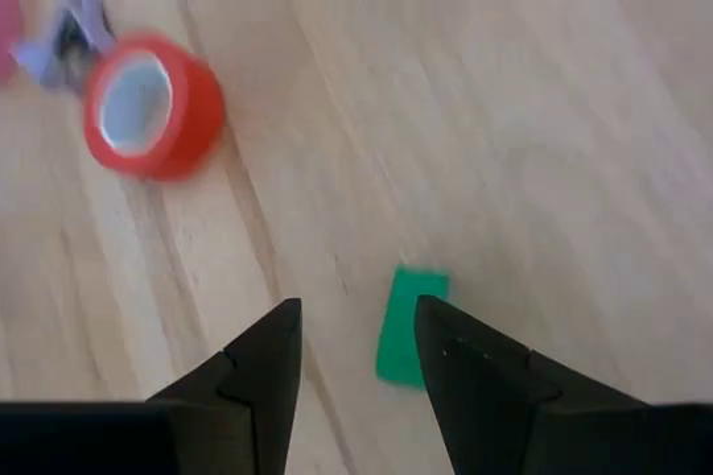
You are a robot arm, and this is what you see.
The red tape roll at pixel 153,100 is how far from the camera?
0.188 metres
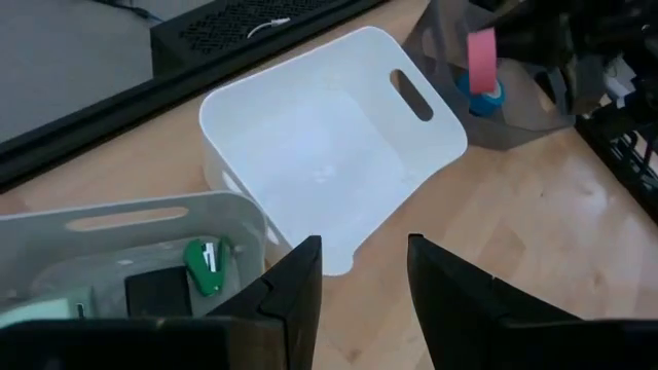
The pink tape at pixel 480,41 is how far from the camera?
0.332 metres
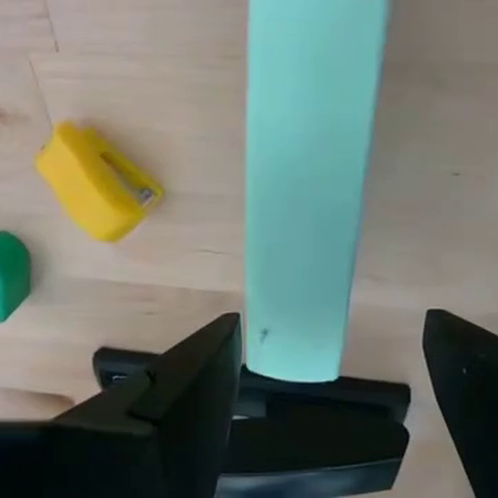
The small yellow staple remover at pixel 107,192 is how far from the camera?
0.143 metres
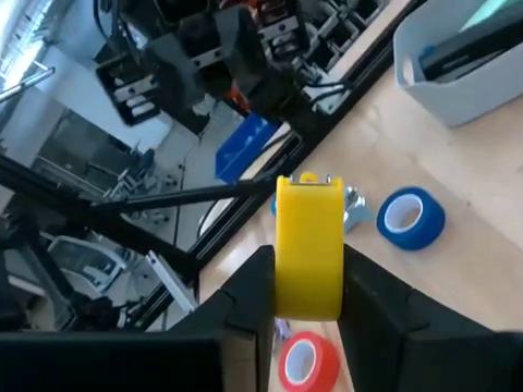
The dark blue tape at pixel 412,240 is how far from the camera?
0.330 metres
